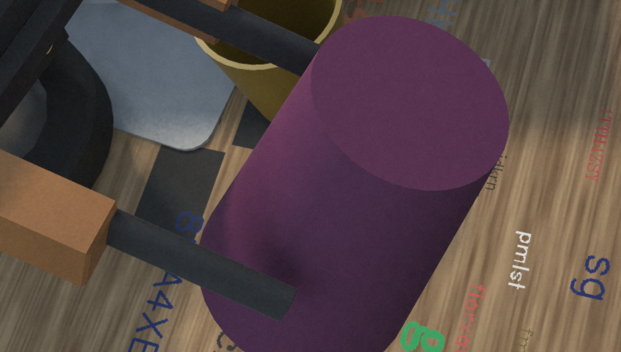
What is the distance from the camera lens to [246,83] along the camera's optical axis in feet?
1.676

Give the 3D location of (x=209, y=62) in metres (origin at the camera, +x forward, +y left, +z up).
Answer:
(0.602, 0.064, 0.071)

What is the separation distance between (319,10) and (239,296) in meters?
0.338

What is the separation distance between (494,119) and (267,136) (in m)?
0.058

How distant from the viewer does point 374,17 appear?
0.233m

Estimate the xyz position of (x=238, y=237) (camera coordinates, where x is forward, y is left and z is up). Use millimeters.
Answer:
(261, 20, -17)

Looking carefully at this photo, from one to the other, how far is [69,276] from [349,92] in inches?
3.30

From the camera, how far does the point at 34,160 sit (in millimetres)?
556

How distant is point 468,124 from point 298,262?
5.6cm

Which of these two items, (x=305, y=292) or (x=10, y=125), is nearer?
(x=305, y=292)

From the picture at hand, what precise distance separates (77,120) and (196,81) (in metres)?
0.080

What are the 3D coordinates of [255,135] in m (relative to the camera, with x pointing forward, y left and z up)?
(0.578, 0.033, 0.025)

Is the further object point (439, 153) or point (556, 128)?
point (556, 128)

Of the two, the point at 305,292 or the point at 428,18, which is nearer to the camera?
the point at 305,292

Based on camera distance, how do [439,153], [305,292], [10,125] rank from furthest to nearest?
[10,125]
[305,292]
[439,153]

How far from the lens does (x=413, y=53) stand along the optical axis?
0.231m

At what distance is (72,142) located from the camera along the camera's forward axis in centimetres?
55.6

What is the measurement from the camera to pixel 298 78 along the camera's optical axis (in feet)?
1.651

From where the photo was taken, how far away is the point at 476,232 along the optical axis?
1.731ft

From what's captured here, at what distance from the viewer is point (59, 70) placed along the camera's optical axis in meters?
0.578

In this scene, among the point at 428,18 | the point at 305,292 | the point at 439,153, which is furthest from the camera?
the point at 428,18

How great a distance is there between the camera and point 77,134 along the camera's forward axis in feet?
1.830

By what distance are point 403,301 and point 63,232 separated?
9.3 centimetres
